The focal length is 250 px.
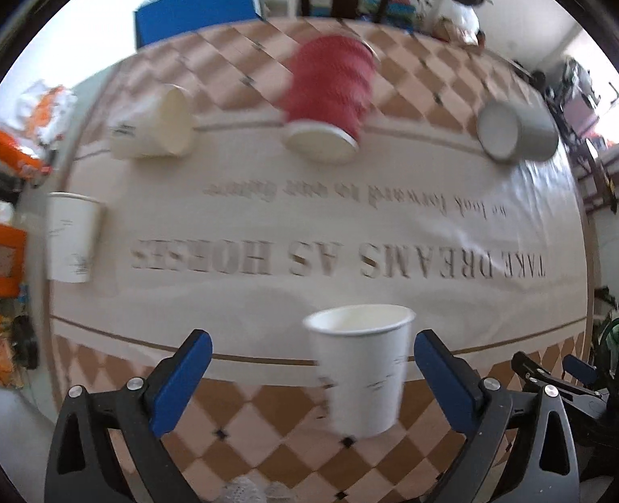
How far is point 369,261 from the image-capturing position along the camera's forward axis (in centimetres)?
22.5

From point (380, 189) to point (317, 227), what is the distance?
7.5 centimetres

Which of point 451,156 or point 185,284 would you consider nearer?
point 185,284

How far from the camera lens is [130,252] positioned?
8.58 inches

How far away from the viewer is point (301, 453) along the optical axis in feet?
0.626

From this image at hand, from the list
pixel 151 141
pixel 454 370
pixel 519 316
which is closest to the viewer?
pixel 454 370

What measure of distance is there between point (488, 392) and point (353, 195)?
0.206 metres

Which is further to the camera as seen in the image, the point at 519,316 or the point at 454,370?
the point at 519,316

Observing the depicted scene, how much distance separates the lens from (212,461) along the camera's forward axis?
183 mm

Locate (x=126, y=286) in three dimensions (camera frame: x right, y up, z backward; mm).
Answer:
(-198, -36, -212)

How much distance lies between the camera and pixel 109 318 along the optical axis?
205mm

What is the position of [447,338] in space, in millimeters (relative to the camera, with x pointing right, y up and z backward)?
(142, -89, -215)

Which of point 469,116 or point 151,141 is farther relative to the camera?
point 469,116

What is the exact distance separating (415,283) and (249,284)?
0.156 metres

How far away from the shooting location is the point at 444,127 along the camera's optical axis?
0.836ft

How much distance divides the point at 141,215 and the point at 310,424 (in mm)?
279

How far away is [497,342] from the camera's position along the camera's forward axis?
0.704 feet

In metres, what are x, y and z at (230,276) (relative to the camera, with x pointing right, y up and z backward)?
(-0.072, -0.023, -0.218)

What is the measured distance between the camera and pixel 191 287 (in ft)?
0.706

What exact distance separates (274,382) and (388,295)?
5.26 inches

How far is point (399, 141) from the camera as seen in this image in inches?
9.72

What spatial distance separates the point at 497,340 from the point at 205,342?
0.299 meters

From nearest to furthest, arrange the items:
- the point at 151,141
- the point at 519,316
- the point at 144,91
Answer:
the point at 151,141 < the point at 519,316 < the point at 144,91
